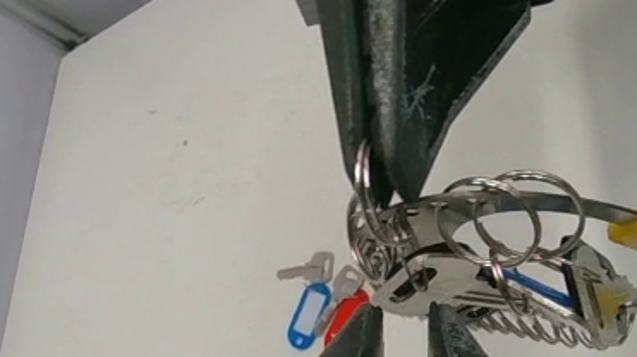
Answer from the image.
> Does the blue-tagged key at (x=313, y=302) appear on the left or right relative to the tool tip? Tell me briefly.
To line up with the blue-tagged key at (x=313, y=302), the gripper must shift left.
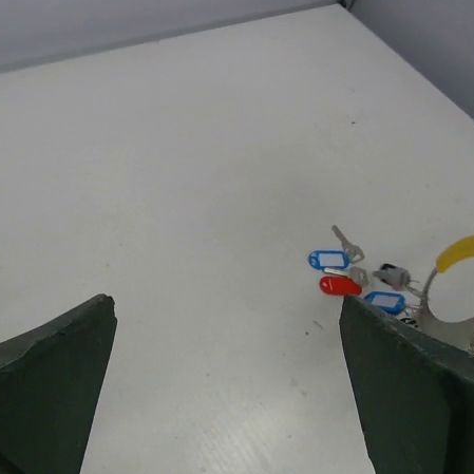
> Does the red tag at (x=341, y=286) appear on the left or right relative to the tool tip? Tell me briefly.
To line up with the red tag at (x=341, y=286), the gripper must shift right.
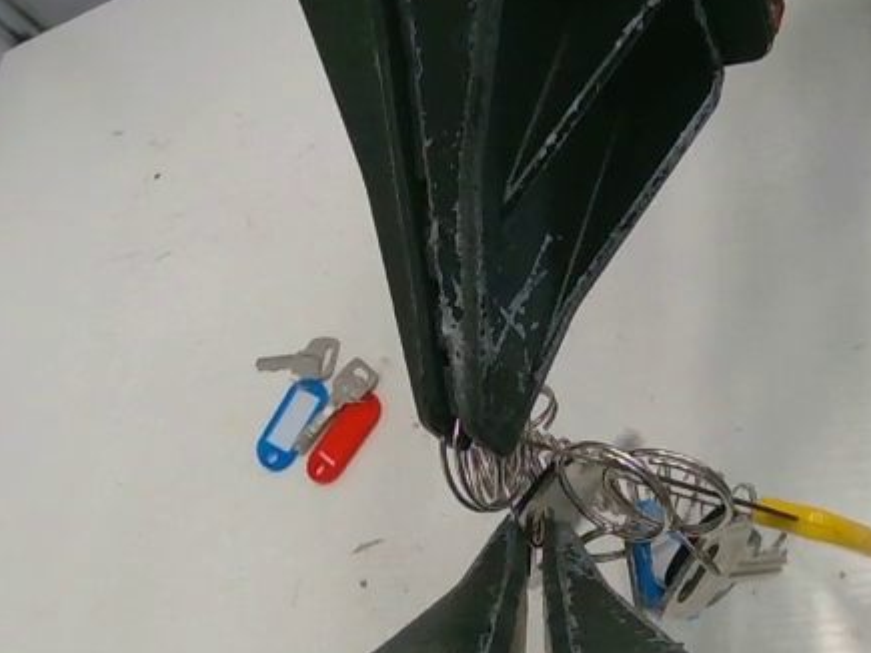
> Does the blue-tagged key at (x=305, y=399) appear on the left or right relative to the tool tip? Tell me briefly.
To line up with the blue-tagged key at (x=305, y=399), the gripper must shift left.
